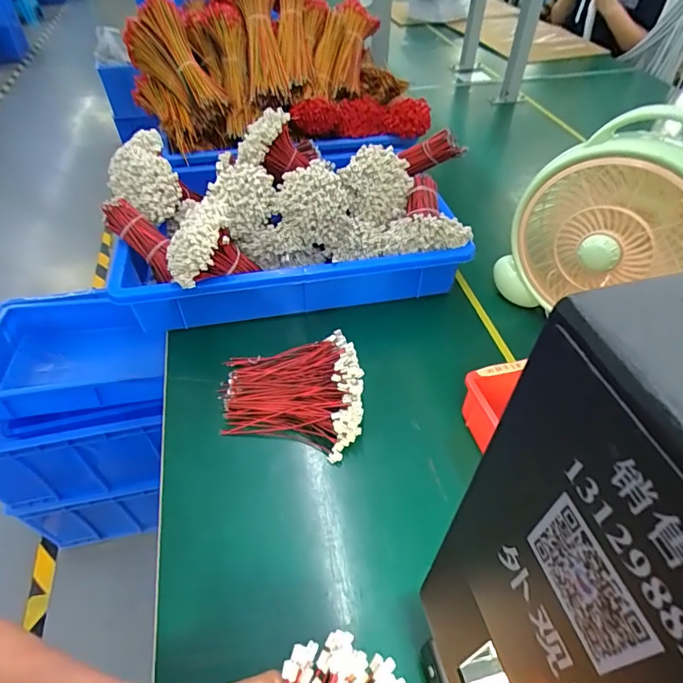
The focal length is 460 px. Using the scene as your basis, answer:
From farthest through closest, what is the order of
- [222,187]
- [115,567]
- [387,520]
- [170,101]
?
[115,567]
[170,101]
[222,187]
[387,520]

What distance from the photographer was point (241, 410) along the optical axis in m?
0.47

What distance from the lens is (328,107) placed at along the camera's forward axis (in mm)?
742

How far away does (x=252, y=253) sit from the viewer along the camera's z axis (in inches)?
22.76

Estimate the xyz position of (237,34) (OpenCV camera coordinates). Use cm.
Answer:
(-17.1, -50.6, 75.3)

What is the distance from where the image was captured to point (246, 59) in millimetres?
787

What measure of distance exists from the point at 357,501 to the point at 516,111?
1.15m

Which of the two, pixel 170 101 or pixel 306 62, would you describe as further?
pixel 306 62

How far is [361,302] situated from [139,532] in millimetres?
885

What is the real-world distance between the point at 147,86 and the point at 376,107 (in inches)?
15.60

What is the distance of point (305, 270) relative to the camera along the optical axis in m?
0.54

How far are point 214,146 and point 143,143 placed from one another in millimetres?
212

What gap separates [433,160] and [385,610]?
600 millimetres

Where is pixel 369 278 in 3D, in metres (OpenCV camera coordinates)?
(0.035, -0.078, 0.569)

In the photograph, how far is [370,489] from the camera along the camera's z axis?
1.424 feet

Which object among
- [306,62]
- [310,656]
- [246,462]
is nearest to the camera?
[310,656]

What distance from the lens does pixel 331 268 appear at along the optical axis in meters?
0.54

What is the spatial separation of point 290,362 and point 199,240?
0.16m

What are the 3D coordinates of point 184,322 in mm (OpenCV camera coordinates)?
(-190, -23, 553)

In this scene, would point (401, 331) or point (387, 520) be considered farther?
point (401, 331)

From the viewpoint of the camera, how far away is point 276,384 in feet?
1.58

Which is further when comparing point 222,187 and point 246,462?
point 222,187

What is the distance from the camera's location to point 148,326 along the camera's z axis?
0.57 m
